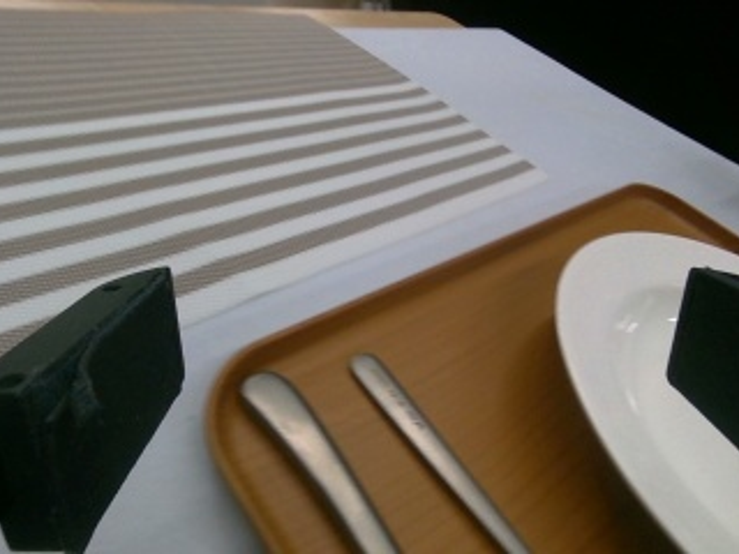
the plate at (645,370) distance from lens: 23 centimeters.
depth excess of the point at (172,141) over the point at (192,312): 8 centimeters.
distance camera to the fork at (437,444): 18 centimeters.
farther from camera (the point at (229,453) vs the point at (428,379)): The point at (428,379).
the point at (407,453) z-depth: 18 centimeters.
nearest pick (the point at (474,425), the point at (167,61)): The point at (474,425).
Euclidean distance the point at (192,312) to the fork at (437,444): 11 centimeters.
dist the plate at (645,370) to the point at (474,425): 10 centimeters.
